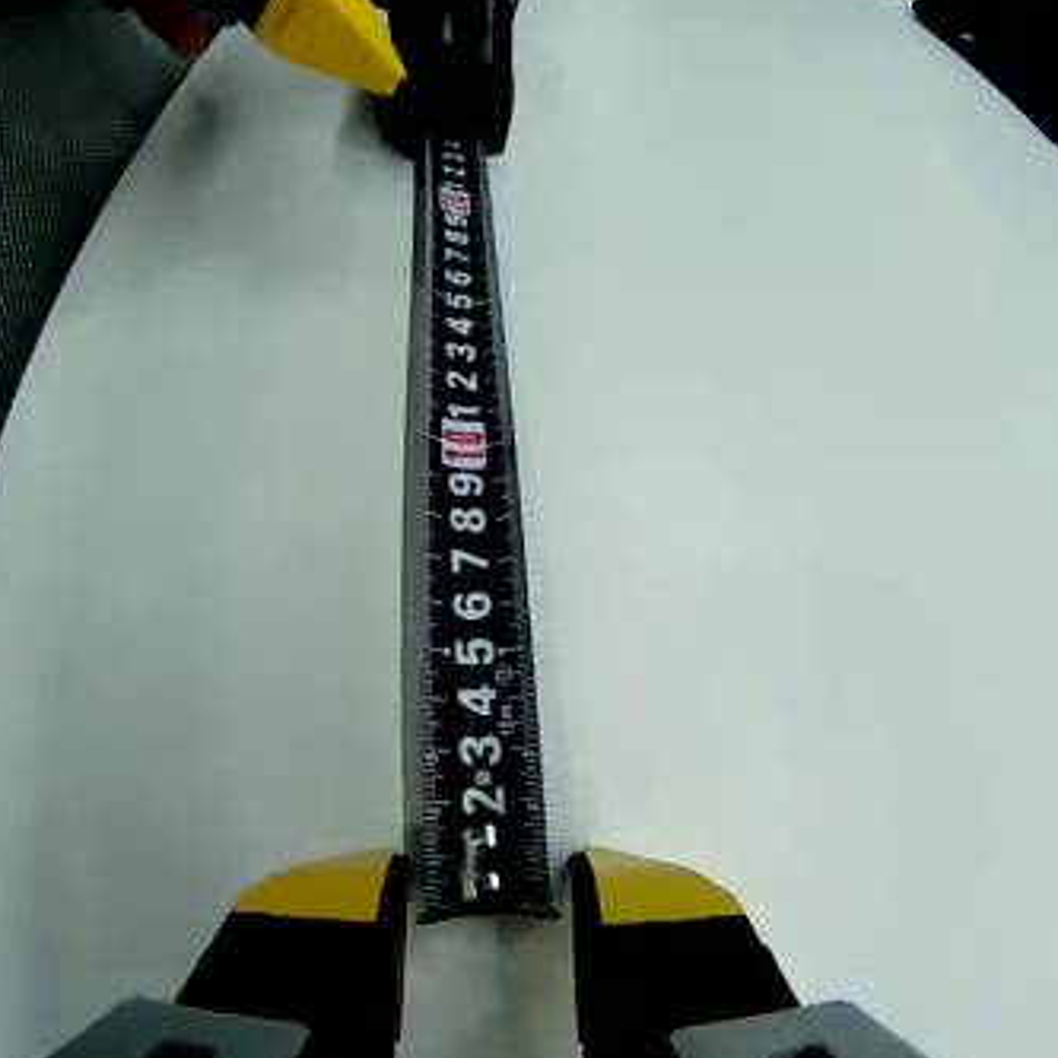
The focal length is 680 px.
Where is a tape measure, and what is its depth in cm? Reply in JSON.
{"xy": [481, 846], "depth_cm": 11.8}
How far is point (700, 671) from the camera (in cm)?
14.2
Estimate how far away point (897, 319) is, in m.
0.188
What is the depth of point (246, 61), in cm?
29.0
